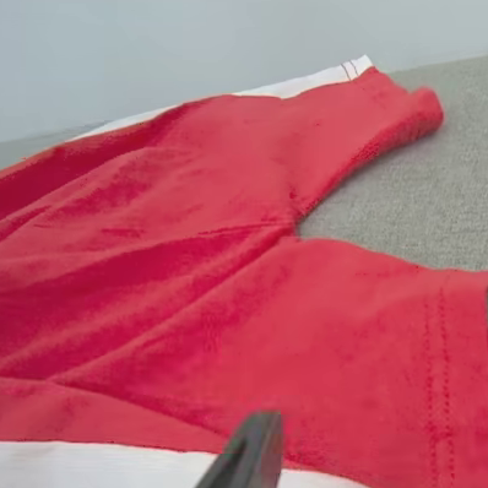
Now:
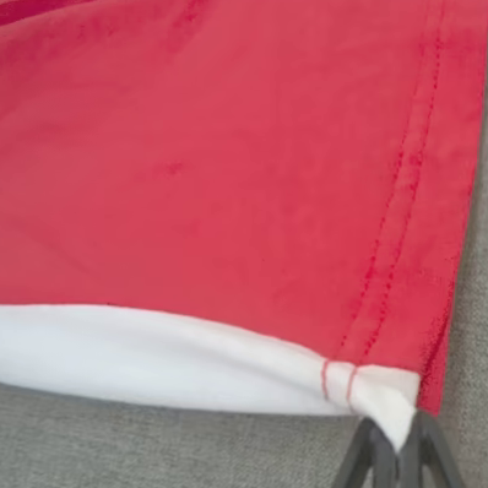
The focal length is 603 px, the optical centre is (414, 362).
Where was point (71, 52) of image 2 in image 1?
[74, 369]
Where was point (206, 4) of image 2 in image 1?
[202, 327]
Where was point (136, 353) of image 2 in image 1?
out of view
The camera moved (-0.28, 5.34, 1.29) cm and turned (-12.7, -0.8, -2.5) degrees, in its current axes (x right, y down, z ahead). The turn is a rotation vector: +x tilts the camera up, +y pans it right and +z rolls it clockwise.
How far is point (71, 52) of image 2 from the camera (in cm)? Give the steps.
Match in image 1: (74, 369)
Lens distortion: too large to triangulate
Depth by eye ≈ 19.5 cm
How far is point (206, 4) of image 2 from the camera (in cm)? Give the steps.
Match in image 1: (202, 327)
Lens distortion: too large to triangulate
Depth by eye ≈ 18.9 cm
